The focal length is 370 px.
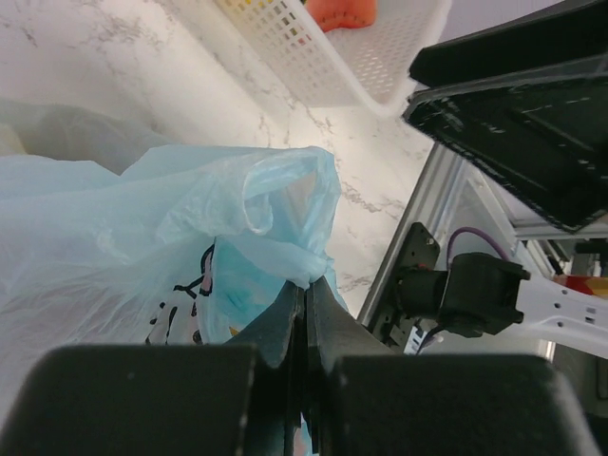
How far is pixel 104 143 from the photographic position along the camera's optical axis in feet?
0.903

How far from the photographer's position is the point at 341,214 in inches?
17.60

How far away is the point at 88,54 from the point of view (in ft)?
0.937

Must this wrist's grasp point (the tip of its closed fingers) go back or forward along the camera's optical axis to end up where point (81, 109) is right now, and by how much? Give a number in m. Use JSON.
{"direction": "forward", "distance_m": 0.124}

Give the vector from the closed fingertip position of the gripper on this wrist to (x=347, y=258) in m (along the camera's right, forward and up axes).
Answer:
(0.047, 0.300, -0.017)

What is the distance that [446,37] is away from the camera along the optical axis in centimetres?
51.2

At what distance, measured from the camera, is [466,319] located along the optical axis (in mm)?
395

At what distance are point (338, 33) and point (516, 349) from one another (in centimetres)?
66.9

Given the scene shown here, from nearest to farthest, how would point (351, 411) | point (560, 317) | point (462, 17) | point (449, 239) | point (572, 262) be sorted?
point (351, 411) < point (560, 317) < point (462, 17) < point (449, 239) < point (572, 262)

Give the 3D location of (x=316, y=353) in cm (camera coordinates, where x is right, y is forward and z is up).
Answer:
(0.1, 7.2, -2.4)

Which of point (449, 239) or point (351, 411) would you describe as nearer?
point (351, 411)

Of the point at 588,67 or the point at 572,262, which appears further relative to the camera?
the point at 572,262

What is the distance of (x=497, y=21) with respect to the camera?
467 mm

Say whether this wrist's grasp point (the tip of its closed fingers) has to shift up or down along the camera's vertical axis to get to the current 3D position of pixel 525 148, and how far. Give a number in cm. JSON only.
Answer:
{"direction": "up", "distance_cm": 5.0}

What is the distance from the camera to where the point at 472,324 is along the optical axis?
15.42 inches

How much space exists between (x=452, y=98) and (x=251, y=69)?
287mm

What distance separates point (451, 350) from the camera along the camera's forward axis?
588 millimetres

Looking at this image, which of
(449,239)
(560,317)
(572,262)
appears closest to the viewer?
(560,317)

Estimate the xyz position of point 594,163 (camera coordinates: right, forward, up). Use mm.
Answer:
(106, 137, 24)

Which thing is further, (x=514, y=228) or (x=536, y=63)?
(x=514, y=228)

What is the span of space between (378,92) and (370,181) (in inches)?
5.38

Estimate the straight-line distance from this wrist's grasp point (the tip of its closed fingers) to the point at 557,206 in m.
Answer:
0.106

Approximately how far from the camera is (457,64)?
170 mm

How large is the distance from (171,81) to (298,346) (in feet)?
1.035

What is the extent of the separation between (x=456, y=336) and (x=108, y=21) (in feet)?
1.985

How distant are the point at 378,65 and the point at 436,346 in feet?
1.334

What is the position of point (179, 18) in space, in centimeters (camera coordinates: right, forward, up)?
(-11.7, 33.2, 19.0)
